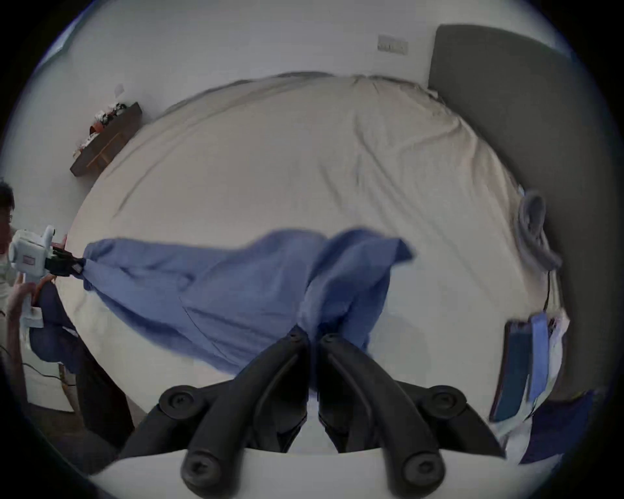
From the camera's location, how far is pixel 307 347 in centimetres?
8.4

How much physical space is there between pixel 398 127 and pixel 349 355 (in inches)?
20.76

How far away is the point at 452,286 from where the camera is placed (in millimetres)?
192

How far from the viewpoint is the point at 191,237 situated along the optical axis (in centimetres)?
25.1

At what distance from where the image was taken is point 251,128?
1.351 feet

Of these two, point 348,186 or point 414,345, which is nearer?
point 414,345

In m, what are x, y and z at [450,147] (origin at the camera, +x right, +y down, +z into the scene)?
(0.362, -0.270, 0.344)

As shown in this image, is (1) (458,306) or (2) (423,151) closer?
(1) (458,306)

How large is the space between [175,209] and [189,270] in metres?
0.166

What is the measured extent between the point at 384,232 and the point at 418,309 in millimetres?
108

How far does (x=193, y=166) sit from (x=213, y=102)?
2.106 ft

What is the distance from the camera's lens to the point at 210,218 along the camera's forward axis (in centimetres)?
26.6

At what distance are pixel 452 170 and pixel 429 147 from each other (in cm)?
8.7

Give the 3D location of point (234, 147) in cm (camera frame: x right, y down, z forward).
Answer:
(-18.1, -24.2, 36.7)

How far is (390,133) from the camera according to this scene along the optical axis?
1.193 ft

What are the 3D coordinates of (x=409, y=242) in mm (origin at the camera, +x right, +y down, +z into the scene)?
(130, -10, 224)

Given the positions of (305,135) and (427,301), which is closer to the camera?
(427,301)

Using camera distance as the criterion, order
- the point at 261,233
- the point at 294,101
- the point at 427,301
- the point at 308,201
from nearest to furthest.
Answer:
the point at 427,301
the point at 261,233
the point at 308,201
the point at 294,101

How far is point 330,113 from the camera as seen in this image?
0.430 m

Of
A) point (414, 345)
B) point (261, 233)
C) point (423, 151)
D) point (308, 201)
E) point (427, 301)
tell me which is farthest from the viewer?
point (423, 151)

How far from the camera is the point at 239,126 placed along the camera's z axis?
0.427 meters

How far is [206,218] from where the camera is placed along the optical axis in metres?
0.267

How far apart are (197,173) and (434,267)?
0.468 m
